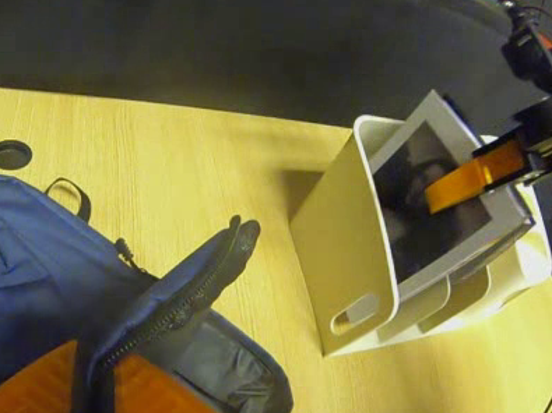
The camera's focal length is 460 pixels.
What's the range from the camera to pixel (302, 168)?
71.0 cm
How far away from the viewer does pixel (417, 69) sit?
69.4 cm
what is distance of pixel (173, 403) to the camera
10.8 cm
Is the camera more than 40 cm away from pixel (154, 59)?
yes
quick q: pixel (64, 23) farther from cam than pixel (299, 46)?
no
What is the distance between the camera and pixel (220, 183)?
61.8 cm
Pixel (417, 69) and pixel (154, 59): distance?
43.0 cm
Estimate the true distance between pixel (64, 23) and pixel (220, 183).
31.9 cm
